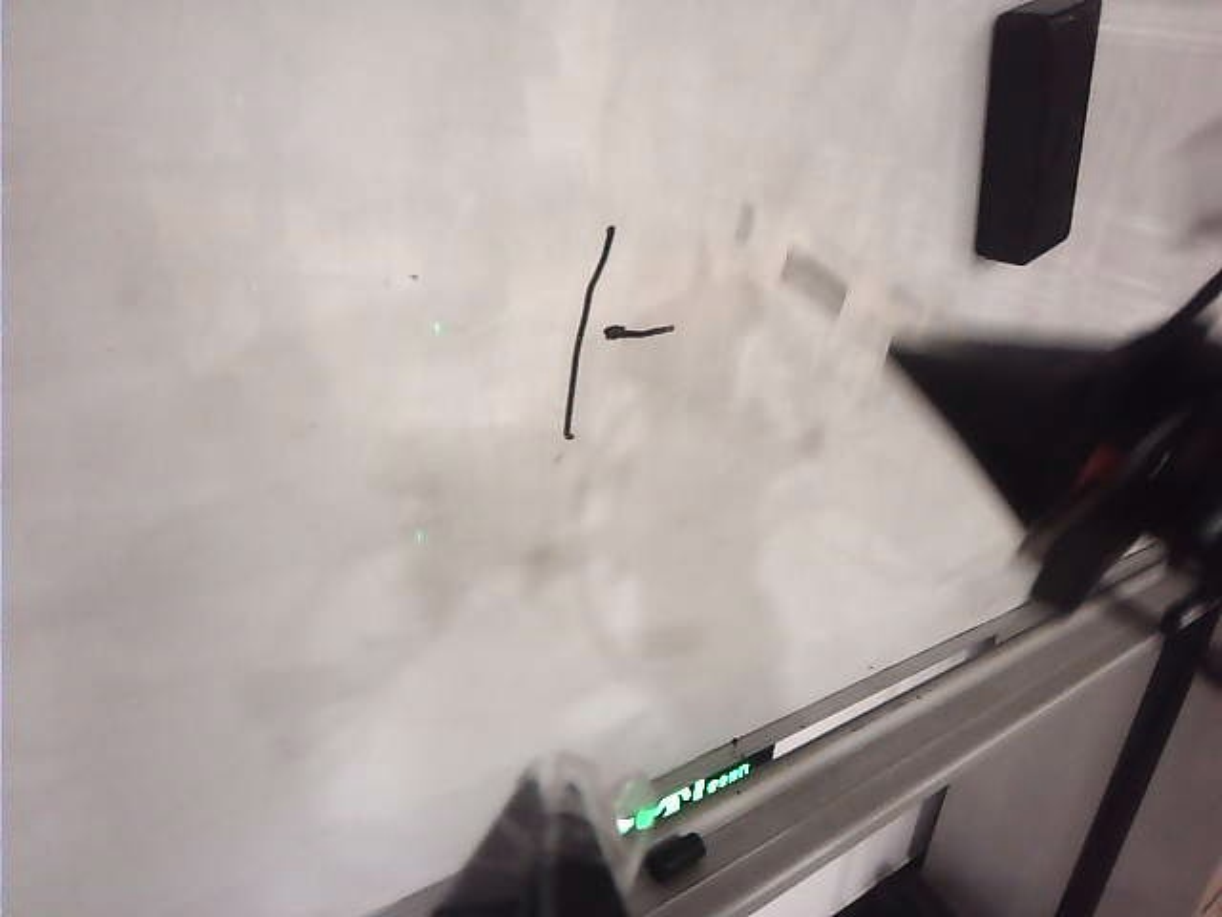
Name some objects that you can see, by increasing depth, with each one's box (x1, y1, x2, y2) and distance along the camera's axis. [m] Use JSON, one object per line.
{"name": "whiteboard", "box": [4, 0, 1222, 917], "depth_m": 0.301}
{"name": "black whiteboard eraser", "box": [976, 0, 1102, 264], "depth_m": 0.398}
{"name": "black whiteboard eraser", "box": [643, 833, 706, 883], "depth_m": 0.485}

